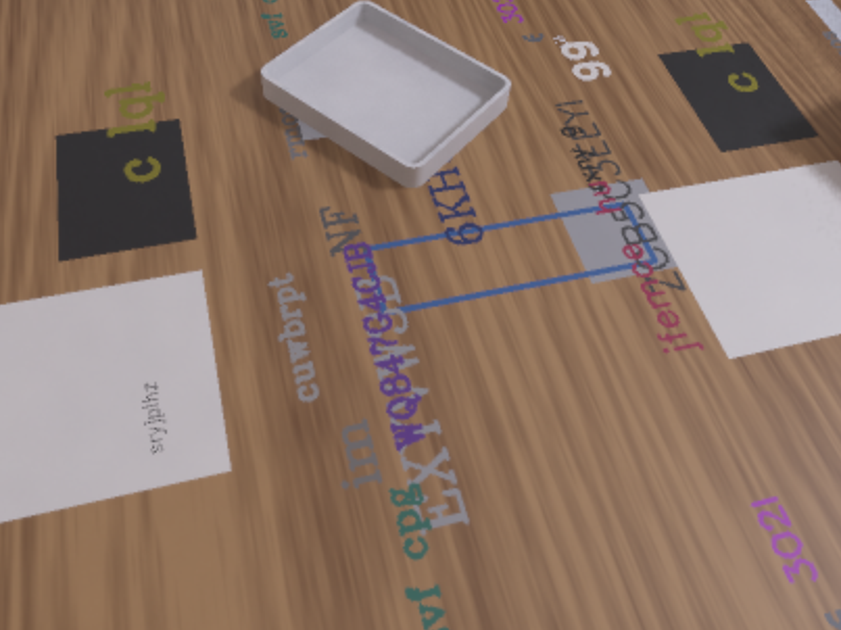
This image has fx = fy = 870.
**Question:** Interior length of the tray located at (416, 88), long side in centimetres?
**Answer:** 7.6 cm

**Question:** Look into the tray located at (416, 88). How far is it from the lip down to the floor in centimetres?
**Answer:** 0.9 cm

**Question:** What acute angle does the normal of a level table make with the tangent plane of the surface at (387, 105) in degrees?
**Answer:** 90°

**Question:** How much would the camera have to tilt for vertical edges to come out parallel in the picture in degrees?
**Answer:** 57°

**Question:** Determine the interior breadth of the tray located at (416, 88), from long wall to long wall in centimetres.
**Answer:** 6.1 cm

